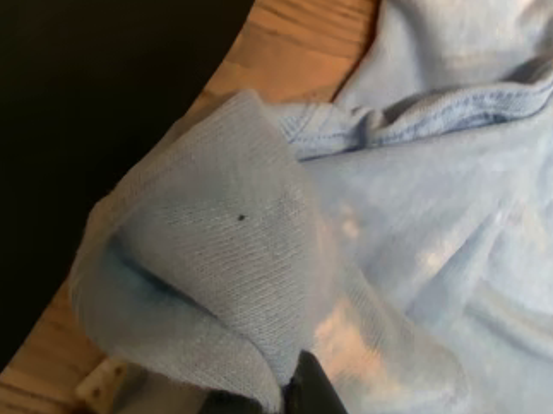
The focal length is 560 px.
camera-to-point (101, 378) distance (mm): 168
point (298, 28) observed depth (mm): 177
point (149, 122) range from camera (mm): 167
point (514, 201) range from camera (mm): 183
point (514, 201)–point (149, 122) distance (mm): 120
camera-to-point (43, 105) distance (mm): 161
